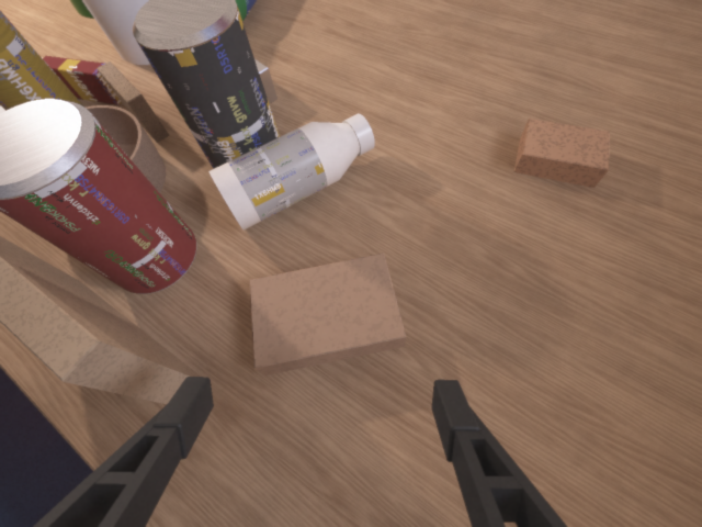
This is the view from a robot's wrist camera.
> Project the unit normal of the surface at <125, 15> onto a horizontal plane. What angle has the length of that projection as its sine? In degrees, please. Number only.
89
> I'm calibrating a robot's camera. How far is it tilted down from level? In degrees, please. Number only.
62
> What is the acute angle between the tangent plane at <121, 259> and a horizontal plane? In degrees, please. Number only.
90
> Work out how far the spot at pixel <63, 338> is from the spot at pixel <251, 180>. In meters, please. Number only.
0.148
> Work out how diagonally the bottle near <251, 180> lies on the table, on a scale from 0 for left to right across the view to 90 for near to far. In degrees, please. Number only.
31
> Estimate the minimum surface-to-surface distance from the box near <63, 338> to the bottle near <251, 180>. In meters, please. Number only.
0.097
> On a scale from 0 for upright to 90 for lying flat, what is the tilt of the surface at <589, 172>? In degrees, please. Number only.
1
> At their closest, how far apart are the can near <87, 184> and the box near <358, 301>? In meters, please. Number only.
0.059
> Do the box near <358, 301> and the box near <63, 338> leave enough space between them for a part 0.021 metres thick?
yes
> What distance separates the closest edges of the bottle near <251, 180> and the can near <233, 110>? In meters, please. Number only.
0.005
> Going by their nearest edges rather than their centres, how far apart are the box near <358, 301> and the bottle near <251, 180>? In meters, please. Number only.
0.046
